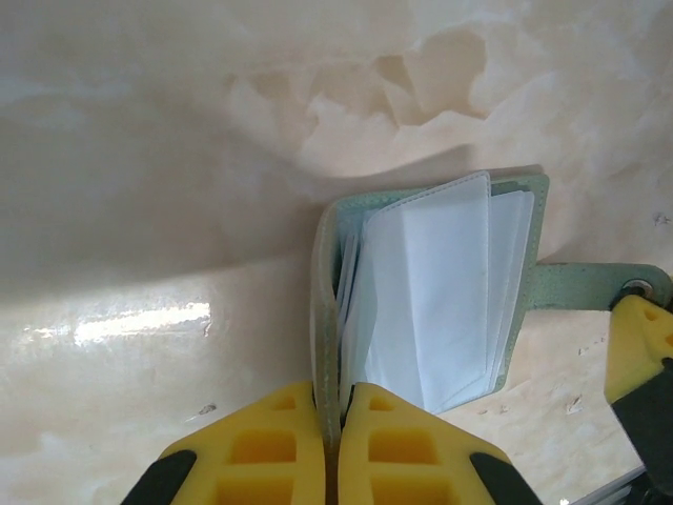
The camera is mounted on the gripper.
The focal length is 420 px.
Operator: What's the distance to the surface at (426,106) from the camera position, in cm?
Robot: 12.9 cm
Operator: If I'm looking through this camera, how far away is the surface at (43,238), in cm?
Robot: 9.9 cm
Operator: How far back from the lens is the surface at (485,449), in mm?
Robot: 64 mm
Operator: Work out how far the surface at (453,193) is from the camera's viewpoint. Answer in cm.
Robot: 14.0 cm
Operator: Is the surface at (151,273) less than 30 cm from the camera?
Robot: yes
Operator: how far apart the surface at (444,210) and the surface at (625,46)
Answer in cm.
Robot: 9.7 cm
